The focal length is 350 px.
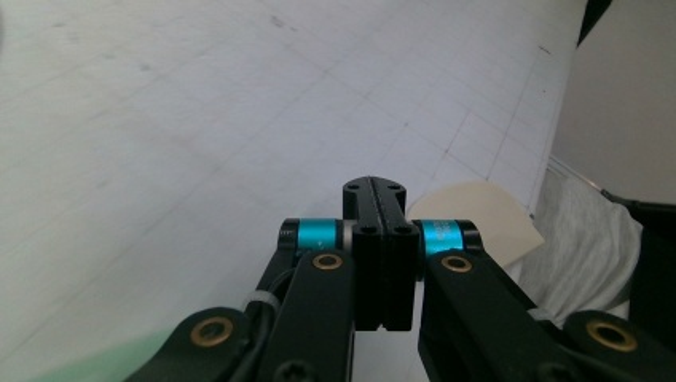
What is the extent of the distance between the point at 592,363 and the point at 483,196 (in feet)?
0.404

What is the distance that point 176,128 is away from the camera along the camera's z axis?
0.135 m

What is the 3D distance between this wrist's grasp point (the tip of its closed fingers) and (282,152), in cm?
5.0

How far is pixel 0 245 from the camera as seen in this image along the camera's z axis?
10.0cm

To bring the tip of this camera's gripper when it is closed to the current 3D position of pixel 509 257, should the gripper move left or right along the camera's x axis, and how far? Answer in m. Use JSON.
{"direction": "right", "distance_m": 0.065}

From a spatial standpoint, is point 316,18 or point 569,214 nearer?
point 316,18

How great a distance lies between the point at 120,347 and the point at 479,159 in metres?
0.165

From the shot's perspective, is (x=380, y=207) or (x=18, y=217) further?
(x=18, y=217)

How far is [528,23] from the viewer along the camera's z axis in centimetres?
27.4

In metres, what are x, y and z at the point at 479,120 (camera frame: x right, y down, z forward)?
(0.078, -0.039, 0.191)

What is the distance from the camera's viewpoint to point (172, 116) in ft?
0.452

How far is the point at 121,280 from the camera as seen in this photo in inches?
4.09

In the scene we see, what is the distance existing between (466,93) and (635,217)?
0.764ft

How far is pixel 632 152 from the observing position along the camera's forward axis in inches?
43.80

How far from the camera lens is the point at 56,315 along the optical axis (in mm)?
95

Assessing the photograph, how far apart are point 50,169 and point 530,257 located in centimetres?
28.6

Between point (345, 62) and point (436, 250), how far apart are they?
0.451ft

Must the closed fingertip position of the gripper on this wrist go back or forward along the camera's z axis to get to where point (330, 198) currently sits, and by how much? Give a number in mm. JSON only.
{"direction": "forward", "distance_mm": 26}

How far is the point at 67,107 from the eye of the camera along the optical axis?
0.127 meters

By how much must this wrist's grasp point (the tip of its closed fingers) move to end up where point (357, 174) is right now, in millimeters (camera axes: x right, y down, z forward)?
(-1, -15, 35)

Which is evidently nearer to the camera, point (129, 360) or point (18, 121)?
point (129, 360)

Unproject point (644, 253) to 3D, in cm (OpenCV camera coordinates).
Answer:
(23.6, 4.8, 26.4)

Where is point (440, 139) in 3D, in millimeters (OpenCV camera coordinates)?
(52, -26, 174)

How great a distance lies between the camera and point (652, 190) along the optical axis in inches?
45.86

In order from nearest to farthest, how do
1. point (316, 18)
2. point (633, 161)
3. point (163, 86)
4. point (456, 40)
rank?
point (163, 86) < point (316, 18) < point (456, 40) < point (633, 161)

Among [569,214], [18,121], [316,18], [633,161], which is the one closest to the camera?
[18,121]

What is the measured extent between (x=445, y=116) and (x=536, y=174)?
0.185 ft
